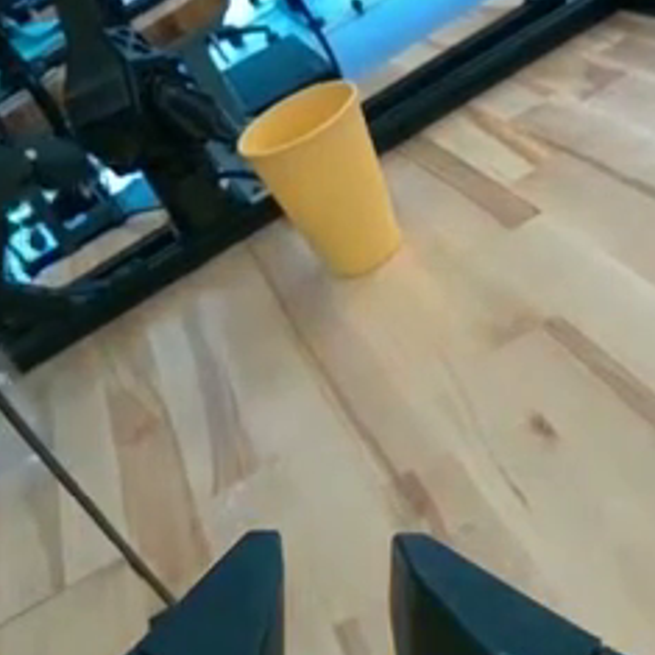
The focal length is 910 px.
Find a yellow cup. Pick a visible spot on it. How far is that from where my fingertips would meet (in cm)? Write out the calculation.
Where the fingertips would meet: at (360, 571), depth ≈ 10.9 cm
Yellow cup: at (296, 168), depth ≈ 55.6 cm
Ahead = object depth - fingertip depth = 55.6 - 10.9 = 44.7 cm
Right of the fingertips ≈ 0.5 cm
Down from the fingertips ≈ -17.0 cm
Distance = √(ahead² + right² + down²) = √(44.7² + 0.5² + (-17.0)²) = 47.8 cm
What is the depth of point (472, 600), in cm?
8.7
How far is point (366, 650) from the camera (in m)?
0.382
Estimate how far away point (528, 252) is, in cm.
53.6
